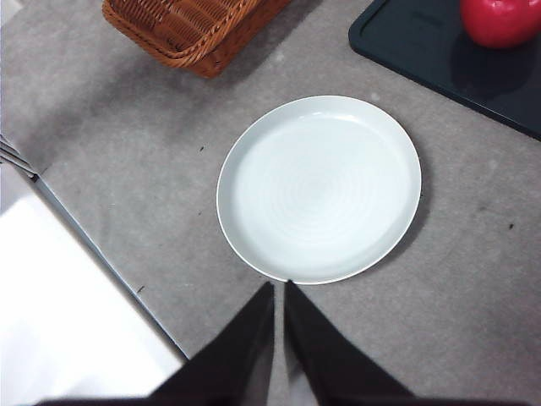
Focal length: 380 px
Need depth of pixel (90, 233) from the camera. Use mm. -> Roughly 414 millimeters.
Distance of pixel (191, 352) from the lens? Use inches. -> 13.2 inches, roughly.
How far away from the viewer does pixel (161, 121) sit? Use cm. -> 45.0 centimeters from the camera.
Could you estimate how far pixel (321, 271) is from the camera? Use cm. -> I'd say 32.1 centimeters.
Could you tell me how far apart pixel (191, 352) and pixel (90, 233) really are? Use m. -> It's about 0.178 meters.
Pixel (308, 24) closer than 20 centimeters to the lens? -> No.
